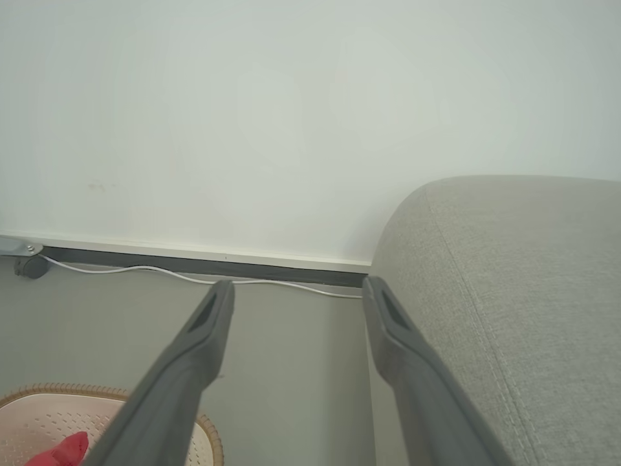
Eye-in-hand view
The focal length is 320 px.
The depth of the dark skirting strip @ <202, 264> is 74.0 centimetres.
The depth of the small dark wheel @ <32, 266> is 69.8 centimetres.
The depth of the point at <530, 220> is 30.8 centimetres.
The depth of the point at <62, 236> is 72.5 centimetres.
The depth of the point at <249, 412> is 48.3 centimetres.
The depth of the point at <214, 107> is 54.4 centimetres.
